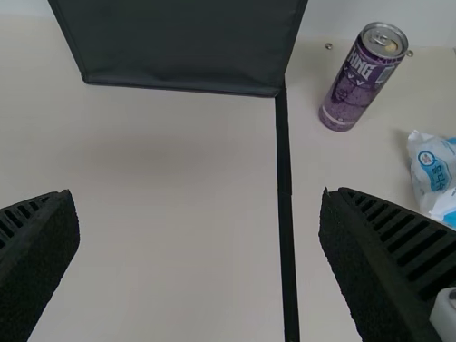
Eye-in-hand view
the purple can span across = 52 millimeters.
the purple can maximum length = 154 millimeters.
